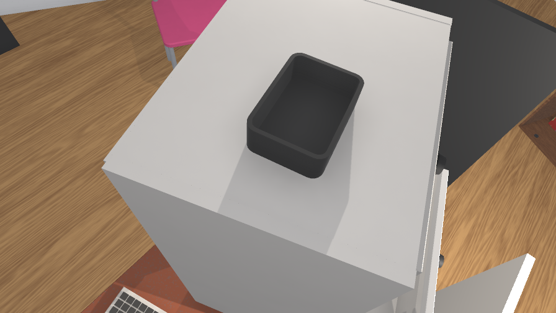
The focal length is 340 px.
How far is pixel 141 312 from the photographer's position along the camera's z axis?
84.2 centimetres

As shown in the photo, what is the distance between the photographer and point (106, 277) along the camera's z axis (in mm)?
1640

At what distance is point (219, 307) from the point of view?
2.648ft

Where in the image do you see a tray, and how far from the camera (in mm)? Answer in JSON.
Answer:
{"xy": [303, 114], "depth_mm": 353}

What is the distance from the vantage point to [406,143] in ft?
1.143

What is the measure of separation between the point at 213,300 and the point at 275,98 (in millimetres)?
572

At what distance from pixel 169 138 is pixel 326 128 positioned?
0.506 ft

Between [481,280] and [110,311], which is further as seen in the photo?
[481,280]

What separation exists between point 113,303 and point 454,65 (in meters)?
1.109

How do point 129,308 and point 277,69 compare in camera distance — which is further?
point 129,308

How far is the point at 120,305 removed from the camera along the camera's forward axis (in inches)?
33.36

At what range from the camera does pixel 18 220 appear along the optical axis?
5.746 ft

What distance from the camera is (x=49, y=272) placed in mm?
1631

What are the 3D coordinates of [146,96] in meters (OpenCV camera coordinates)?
(-0.858, -0.390, 2.240)

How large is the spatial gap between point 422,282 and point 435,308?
0.670 m

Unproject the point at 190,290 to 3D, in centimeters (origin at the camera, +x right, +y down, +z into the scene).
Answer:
(-19.2, 29.5, 75.7)

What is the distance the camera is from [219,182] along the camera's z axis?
0.308 m

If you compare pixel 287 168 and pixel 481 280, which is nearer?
pixel 287 168
